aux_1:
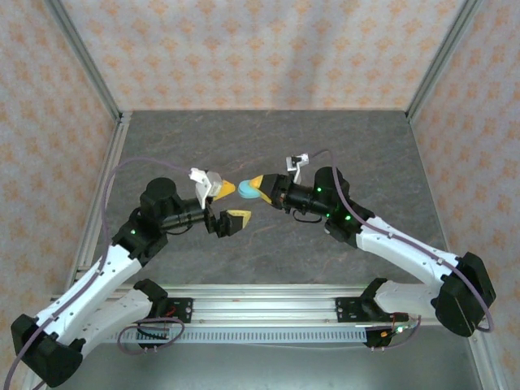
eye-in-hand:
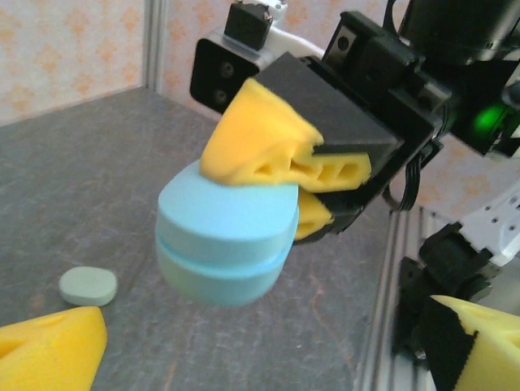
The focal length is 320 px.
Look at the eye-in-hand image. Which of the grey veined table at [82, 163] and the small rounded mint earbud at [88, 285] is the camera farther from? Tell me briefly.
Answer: Looks like the grey veined table.
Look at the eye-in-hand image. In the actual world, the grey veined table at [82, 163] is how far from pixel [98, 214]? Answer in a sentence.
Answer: That's roughly 0.132m.
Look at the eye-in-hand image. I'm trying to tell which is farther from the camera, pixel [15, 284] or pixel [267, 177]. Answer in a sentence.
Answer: It would be pixel [15, 284].
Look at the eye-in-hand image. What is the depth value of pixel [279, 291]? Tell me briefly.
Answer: About 0.450m.
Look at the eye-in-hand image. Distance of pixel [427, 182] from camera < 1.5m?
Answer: yes
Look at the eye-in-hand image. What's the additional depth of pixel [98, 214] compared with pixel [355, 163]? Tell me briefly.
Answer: by 0.362m
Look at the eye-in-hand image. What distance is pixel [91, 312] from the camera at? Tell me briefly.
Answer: 0.085m, roughly.
